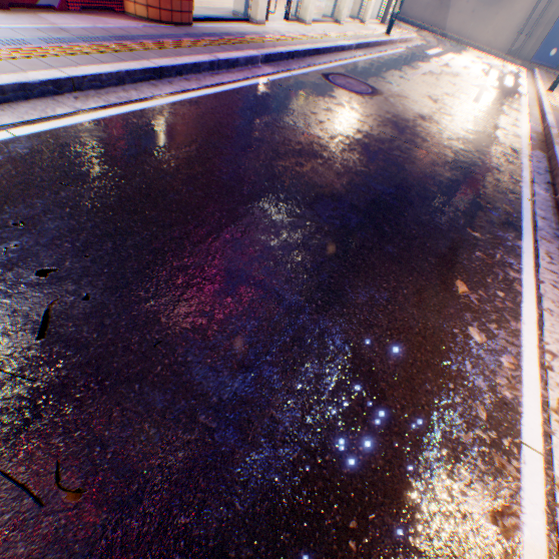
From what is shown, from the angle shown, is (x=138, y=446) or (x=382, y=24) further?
(x=382, y=24)

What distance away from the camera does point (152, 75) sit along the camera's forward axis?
16.1 feet

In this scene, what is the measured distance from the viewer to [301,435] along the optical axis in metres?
1.82

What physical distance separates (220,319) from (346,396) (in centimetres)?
100

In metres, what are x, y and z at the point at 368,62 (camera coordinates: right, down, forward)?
(2.75, -6.65, 9.99)

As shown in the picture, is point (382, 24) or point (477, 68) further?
point (382, 24)

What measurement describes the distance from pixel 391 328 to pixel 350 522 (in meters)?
1.40

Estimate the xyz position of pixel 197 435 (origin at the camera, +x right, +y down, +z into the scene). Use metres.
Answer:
(-0.44, 0.84, 1.72)

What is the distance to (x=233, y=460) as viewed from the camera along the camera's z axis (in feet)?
5.47

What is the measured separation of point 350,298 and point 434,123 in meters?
6.22

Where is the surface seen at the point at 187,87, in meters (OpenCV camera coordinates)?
(-1.41, -2.97, 5.15)

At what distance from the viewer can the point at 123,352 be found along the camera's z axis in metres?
1.96

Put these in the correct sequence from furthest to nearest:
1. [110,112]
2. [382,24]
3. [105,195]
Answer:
[382,24] > [110,112] > [105,195]

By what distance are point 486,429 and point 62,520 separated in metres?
2.44

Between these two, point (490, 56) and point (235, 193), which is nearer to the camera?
point (235, 193)

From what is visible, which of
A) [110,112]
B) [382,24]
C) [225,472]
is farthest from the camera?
[382,24]

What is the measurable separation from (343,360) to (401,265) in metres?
1.38

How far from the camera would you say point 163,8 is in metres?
6.44

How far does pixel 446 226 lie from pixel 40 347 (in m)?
4.12

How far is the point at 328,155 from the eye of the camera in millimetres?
4583

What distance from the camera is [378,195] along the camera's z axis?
13.4 ft

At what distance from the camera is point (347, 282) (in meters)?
2.82

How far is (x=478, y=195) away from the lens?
15.7 ft
